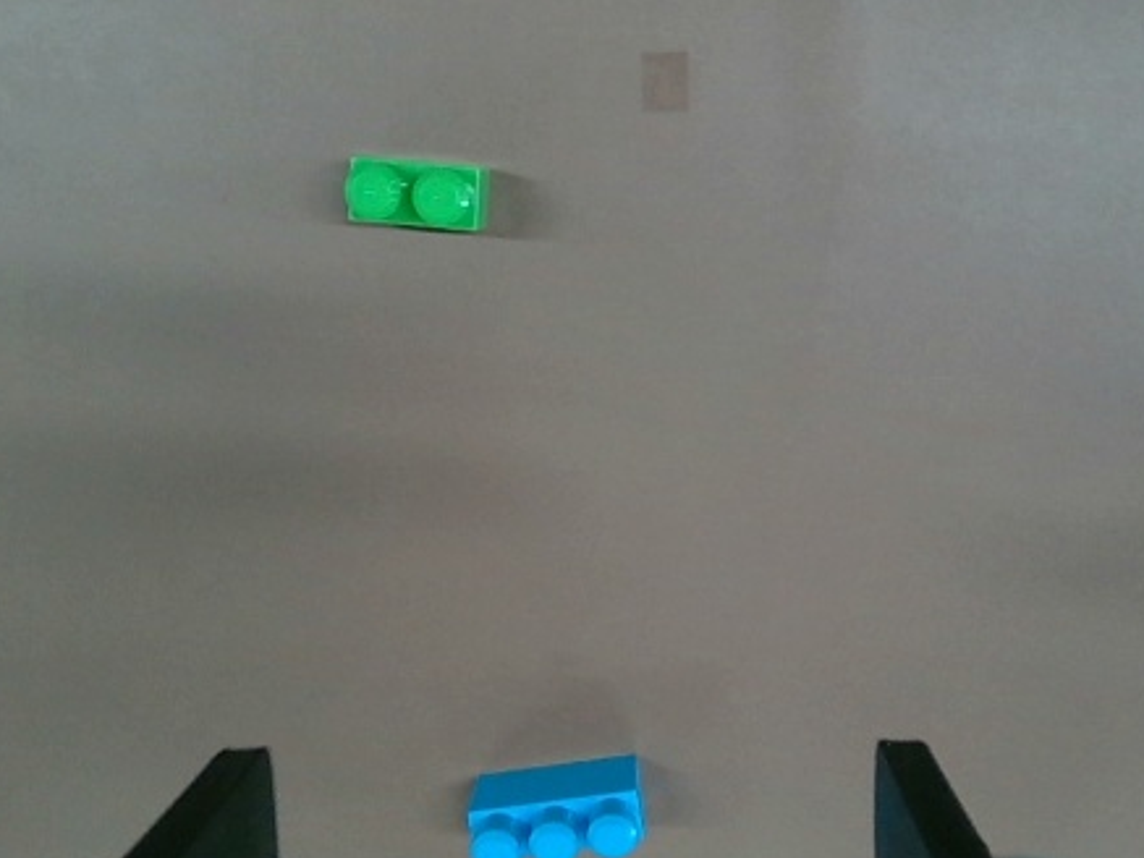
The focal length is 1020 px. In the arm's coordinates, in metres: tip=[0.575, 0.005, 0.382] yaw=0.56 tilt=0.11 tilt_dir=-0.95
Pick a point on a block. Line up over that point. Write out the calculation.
Block: pixel (545, 814)
Going straight down, the gripper lands at: (619, 352)
Gap right in the picture ≈ -0.045 m
Gap up in the picture ≈ -0.247 m
Picture right, in the arm's axes = (cos(yaw), sin(yaw)) = (cos(0.56), sin(0.56)) = (0.847, 0.531)
Picture up, in the arm's axes = (-sin(yaw), cos(yaw)) = (-0.531, 0.847)
Move = gap right * picture right + gap up * picture up = -0.045 * (0.847, 0.531) + (-0.247) * (-0.531, 0.847) = (0.093, -0.233) m
New position = tip + move = (0.575, 0.005) + (0.093, -0.233) = (0.668, -0.228) m
Length of the move = sqrt(0.093^2 + (-0.233)^2) = 0.251 m
Lined up before moving (within 0.02 m)? 0.251 >= 0.02, so no
